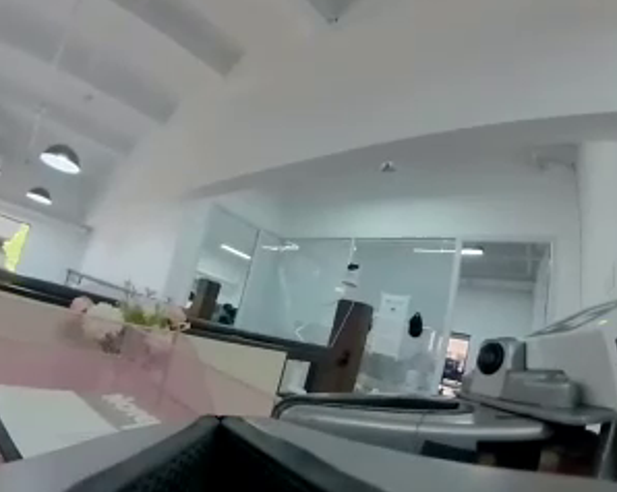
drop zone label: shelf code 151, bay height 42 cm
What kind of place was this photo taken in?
An indoor office-like space

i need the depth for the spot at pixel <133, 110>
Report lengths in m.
3.86

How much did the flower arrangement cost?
I can't tell the price of the flowers from a photo.

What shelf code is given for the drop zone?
Shelf code 151

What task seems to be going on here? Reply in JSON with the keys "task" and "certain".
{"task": "unclear, no object is plainly being handled", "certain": false}

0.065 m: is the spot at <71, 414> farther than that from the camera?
Yes.

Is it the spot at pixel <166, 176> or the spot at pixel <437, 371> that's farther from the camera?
spot at pixel <166, 176>

